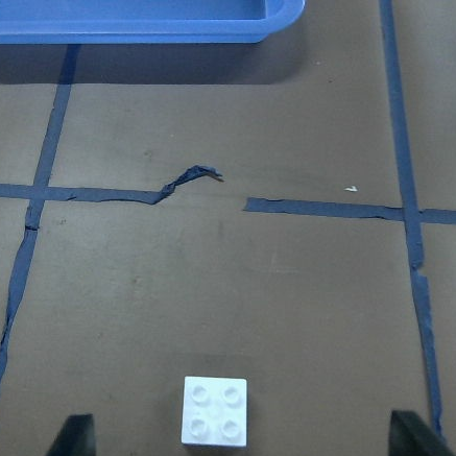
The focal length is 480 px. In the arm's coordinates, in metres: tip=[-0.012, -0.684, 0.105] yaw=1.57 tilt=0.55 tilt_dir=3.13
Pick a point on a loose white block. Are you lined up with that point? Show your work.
Loose white block: at (215, 410)
Going straight down, the gripper lands at: (229, 446)
Offset right in the picture ~ -0.006 m
Offset up in the picture ~ 0.016 m
Picture right, in the arm's axes = (cos(yaw), sin(yaw)) = (cos(1.57), sin(1.57)) = (0.001, 1.000)
Picture up, in the arm's axes = (-sin(yaw), cos(yaw)) = (-1.000, 0.001)
Move = offset right * picture right + offset up * picture up = -0.006 * (0.001, 1.000) + 0.016 * (-1.000, 0.001) = (-0.016, -0.006) m
Goal = tip + move = (-0.012, -0.684) + (-0.016, -0.006) = (-0.028, -0.690) m
Distance to move = sqrt((-0.016)**2 + (-0.006)**2) = 0.017 m
Lined up (within 0.02 m)? 0.017 < 0.02, so yes
